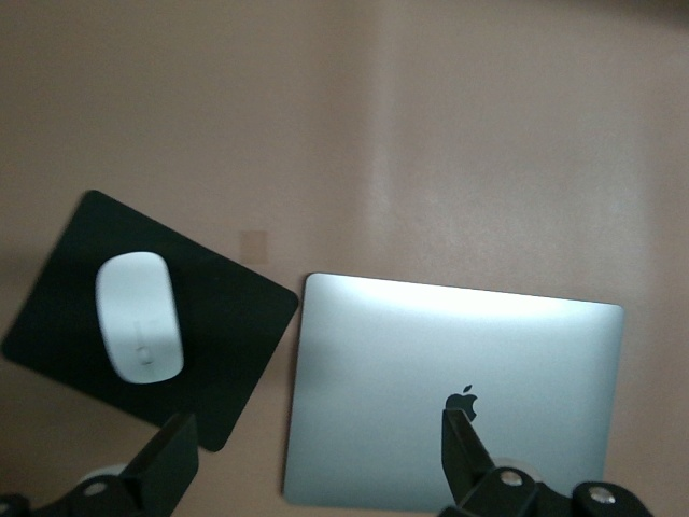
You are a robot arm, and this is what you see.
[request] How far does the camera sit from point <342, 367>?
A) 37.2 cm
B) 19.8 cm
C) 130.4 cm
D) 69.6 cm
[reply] A
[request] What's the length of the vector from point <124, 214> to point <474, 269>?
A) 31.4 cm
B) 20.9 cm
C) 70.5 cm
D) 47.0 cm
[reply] A
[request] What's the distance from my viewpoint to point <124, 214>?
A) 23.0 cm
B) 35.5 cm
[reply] B
